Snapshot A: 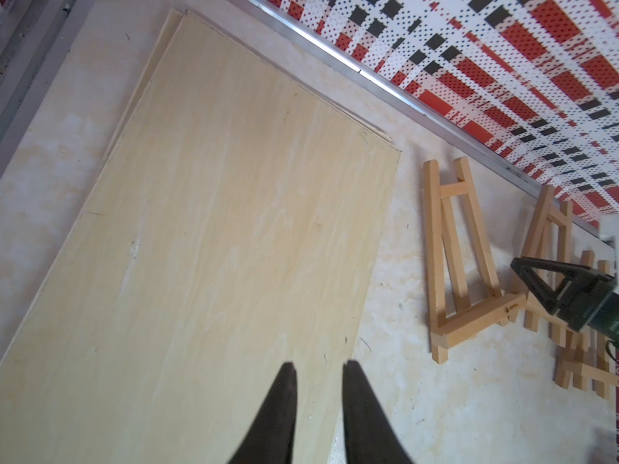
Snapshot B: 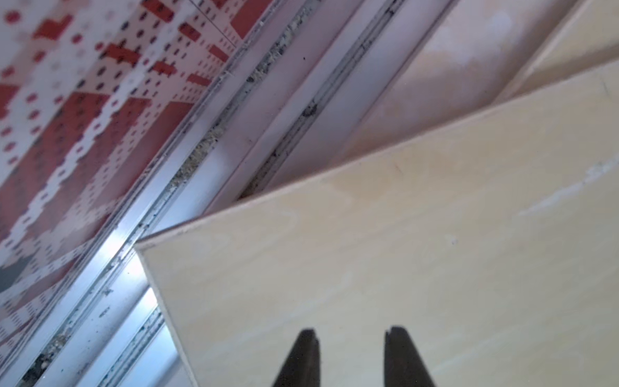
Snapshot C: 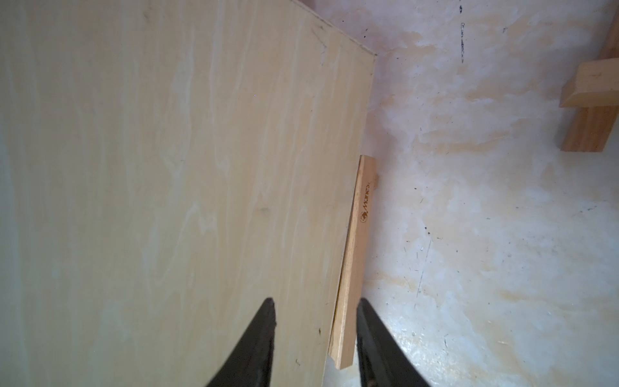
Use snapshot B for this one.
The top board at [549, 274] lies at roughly 187 millimetres from the camera.
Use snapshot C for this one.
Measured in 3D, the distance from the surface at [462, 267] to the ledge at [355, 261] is 102 millimetres.
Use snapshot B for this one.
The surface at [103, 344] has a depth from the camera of 246 millimetres.
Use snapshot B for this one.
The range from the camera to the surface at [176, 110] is 203 millimetres.
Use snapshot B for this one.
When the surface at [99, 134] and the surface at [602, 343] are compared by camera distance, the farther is the surface at [602, 343].
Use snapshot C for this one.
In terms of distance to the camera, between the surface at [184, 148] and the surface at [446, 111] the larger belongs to the surface at [446, 111].
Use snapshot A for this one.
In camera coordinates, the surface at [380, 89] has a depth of 417 millimetres.
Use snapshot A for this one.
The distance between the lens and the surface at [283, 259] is 300 millimetres.
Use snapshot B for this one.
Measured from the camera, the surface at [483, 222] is 178 millimetres away.
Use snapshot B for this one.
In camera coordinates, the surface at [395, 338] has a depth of 94 millimetres.
